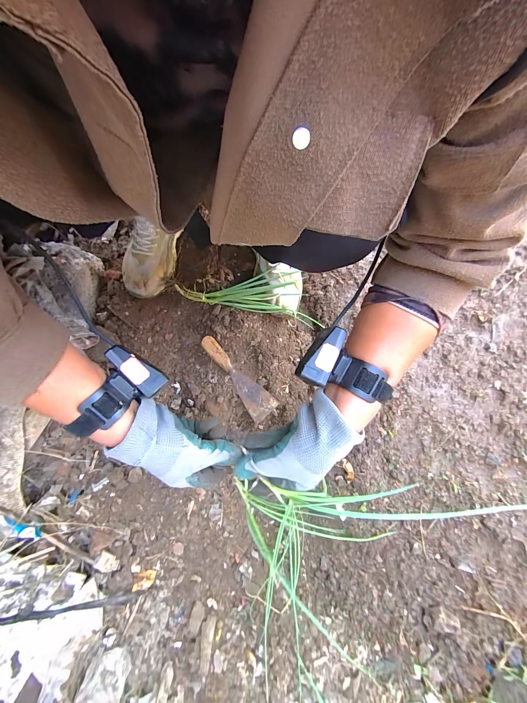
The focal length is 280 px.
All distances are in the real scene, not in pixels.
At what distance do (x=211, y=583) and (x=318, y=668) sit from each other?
22.0 centimetres

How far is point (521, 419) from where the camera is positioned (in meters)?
0.578

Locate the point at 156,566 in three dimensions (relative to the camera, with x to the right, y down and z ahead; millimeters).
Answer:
(-189, 381, 489)

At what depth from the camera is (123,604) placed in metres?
0.457

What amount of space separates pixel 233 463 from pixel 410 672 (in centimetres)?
51.0

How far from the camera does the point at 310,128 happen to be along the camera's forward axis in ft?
0.414

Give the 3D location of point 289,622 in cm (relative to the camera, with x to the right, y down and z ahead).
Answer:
(4.3, 46.0, 46.8)

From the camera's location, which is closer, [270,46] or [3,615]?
[270,46]

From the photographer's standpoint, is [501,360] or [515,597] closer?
[515,597]

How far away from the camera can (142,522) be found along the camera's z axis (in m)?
0.489

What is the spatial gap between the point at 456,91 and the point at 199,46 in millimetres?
128

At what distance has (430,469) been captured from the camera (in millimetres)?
557

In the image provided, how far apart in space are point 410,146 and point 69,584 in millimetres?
641

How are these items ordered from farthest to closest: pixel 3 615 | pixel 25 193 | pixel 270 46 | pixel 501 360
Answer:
pixel 501 360 → pixel 3 615 → pixel 25 193 → pixel 270 46

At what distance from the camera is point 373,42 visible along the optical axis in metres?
0.111

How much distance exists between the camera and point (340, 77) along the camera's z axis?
0.116 metres

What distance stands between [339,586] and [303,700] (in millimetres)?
162

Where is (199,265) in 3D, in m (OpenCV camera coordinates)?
(-0.133, -0.179, 0.573)

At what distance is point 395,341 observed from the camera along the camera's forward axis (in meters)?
0.284

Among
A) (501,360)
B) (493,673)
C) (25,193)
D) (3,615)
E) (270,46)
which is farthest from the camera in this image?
(501,360)

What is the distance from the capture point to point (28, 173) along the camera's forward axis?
0.511 feet

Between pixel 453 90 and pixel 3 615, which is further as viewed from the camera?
pixel 3 615

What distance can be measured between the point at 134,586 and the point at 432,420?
637 mm
